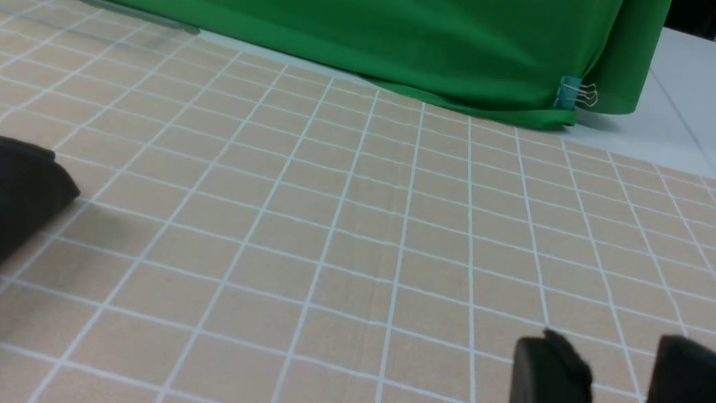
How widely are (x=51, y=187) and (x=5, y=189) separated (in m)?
0.03

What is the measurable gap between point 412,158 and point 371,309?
0.638ft

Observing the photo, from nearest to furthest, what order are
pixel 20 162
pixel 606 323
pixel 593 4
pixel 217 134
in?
1. pixel 20 162
2. pixel 606 323
3. pixel 217 134
4. pixel 593 4

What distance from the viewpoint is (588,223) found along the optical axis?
1.637 ft

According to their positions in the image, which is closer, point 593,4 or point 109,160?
point 109,160

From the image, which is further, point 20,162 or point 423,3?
point 423,3

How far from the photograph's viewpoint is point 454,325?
0.36 m

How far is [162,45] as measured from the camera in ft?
1.96

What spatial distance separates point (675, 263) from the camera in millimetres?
478

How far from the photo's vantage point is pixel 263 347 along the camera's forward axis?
319 millimetres

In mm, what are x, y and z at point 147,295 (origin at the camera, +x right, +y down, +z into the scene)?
(-110, 50, 331)

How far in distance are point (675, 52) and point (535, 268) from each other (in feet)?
2.60

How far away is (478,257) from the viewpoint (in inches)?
16.79

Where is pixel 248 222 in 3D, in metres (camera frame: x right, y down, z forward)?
(-0.070, 0.013, 0.403)

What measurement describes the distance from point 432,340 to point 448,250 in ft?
0.30

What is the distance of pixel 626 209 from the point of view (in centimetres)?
53.4

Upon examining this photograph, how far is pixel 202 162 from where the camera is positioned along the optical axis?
1.470ft

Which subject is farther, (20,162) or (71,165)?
(71,165)

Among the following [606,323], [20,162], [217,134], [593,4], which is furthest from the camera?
[593,4]

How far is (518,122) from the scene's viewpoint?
62.8 cm

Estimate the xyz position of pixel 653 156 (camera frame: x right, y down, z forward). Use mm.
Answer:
(308, -47, 647)

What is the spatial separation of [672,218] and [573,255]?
144mm

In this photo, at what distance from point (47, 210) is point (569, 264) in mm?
337
